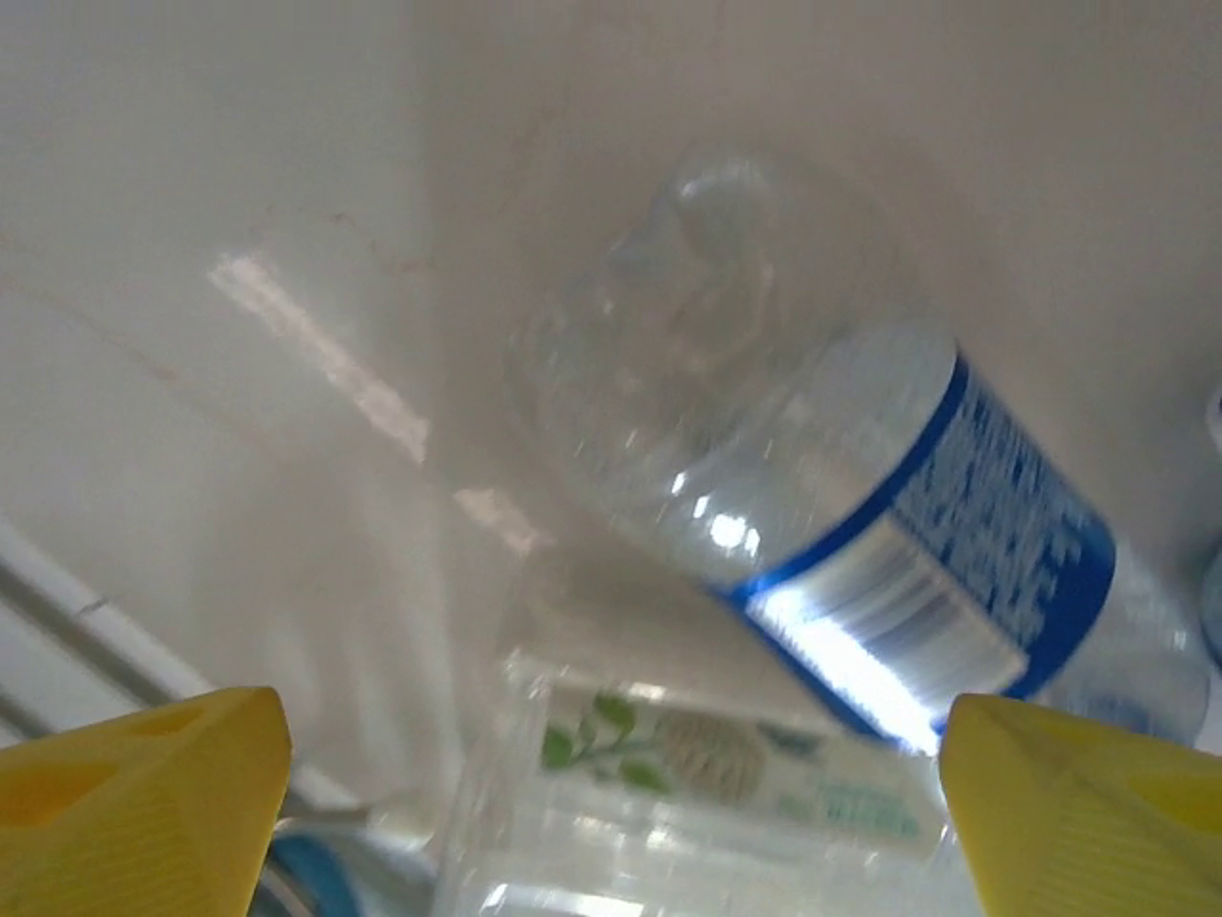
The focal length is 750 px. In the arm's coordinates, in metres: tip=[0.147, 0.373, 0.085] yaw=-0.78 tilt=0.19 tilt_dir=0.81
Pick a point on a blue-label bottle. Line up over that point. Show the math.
Blue-label bottle: at (821, 516)
Where the gripper would land: (618, 528)
Gap right in the image ≈ 0.027 m
Gap up in the image ≈ 0.024 m
Image right, in the arm's axes = (cos(yaw), sin(yaw)) = (cos(-0.78), sin(-0.78)) = (0.711, -0.703)
Image up, in the arm's axes = (-sin(yaw), cos(yaw)) = (0.703, 0.711)
Move = gap right × image right + gap up × image up = 0.027 × (0.711, -0.703) + 0.024 × (0.703, 0.711) = (0.036, -0.002) m
Target = tip + move = (0.147, 0.373) + (0.036, -0.002) = (0.183, 0.371) m
Length of the move = √(0.036² + (-0.002)²) = 0.036 m
Lined up already (within 0.02 m)? 0.036 ≥ 0.02, so no
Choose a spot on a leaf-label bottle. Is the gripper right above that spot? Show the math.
Leaf-label bottle: at (726, 784)
Where the gripper would land: (618, 528)
Gap right in the image ≈ 0.020 m
Gap up in the image ≈ -0.036 m
Image right, in the arm's axes = (cos(yaw), sin(yaw)) = (cos(-0.78), sin(-0.78)) = (0.711, -0.703)
Image up, in the arm's axes = (-sin(yaw), cos(yaw)) = (0.703, 0.711)
Move = gap right × image right + gap up × image up = 0.020 × (0.711, -0.703) + (-0.036) × (0.703, 0.711) = (-0.011, -0.040) m
Target = tip + move = (0.147, 0.373) + (-0.011, -0.040) = (0.136, 0.333) m
Length of the move = √((-0.011)² + (-0.040)²) = 0.041 m
Lined up (within 0.02 m)? 0.041 ≥ 0.02, so no
